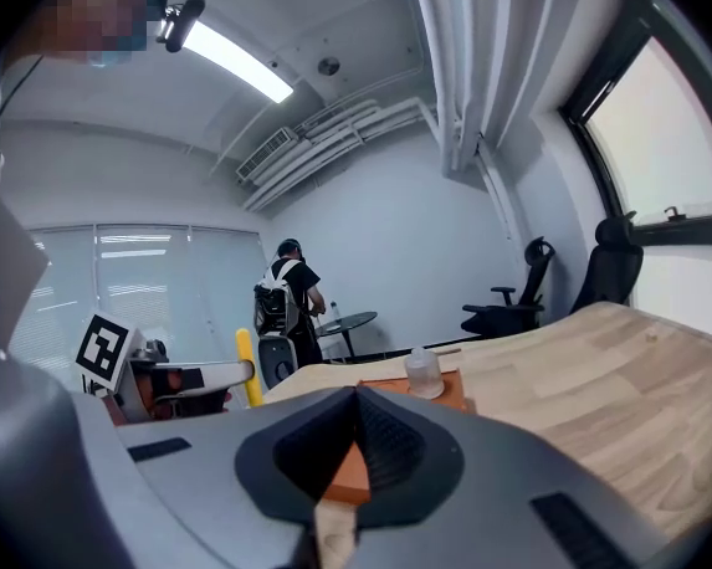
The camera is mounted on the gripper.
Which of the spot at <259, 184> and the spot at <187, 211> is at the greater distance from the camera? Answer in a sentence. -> The spot at <259, 184> is the more distant one.
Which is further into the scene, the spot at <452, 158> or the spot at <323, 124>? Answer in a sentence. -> That's the spot at <323, 124>.
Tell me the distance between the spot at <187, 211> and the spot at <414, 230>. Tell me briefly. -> Straight line: 2.73 m.
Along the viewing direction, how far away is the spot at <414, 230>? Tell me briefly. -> Roughly 2.06 m from the viewpoint.
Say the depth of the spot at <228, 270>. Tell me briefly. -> Somewhere near 2.12 m.
